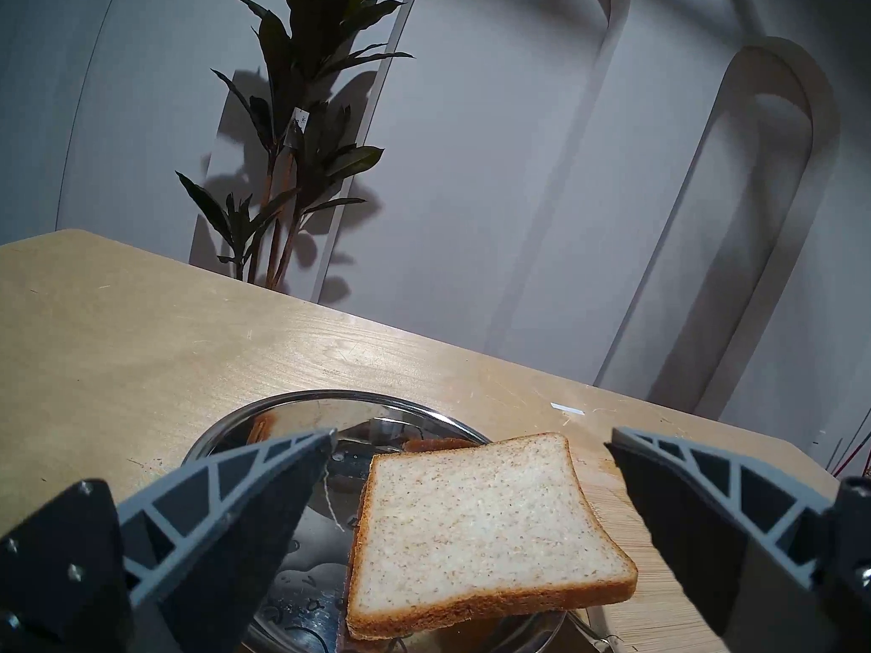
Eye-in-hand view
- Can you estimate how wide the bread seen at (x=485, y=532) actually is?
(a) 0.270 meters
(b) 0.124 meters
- b
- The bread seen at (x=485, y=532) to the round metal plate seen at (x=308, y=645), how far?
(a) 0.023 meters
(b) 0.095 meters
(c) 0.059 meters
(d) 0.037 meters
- b
